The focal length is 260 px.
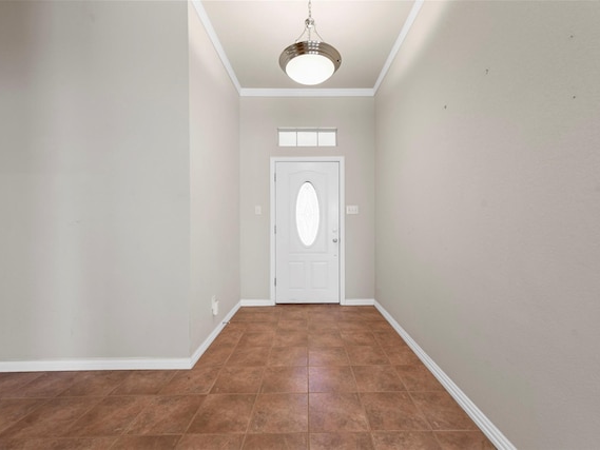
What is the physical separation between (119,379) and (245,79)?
11.3 ft

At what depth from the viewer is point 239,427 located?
4.86 ft

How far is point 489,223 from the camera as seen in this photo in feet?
4.43

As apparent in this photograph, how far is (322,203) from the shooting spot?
3.66m

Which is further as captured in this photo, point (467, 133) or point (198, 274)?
point (198, 274)

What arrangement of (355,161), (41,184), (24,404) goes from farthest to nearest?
(355,161) > (41,184) > (24,404)

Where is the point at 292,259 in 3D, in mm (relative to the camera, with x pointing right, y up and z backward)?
(-97, -493, -3699)

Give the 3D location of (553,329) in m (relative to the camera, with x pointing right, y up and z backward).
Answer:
(1.00, -0.41, -1.00)

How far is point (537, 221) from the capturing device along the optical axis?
1065mm

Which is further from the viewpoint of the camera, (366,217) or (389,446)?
(366,217)

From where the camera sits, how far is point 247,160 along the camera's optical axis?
3653mm

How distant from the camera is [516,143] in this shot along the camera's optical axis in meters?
1.17

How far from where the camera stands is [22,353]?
209 cm

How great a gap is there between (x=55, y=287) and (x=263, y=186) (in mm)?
2349

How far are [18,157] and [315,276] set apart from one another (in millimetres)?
3170

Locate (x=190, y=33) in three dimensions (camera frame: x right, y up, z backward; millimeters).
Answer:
(-873, 1537, -2101)

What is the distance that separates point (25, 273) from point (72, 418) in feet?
3.96

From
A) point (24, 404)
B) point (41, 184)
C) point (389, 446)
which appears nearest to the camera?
point (389, 446)

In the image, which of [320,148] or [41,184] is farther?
[320,148]

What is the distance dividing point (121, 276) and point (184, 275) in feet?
1.58

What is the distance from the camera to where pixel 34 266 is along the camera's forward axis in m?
2.08

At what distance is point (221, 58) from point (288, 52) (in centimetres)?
130

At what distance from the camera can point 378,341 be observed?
2485mm
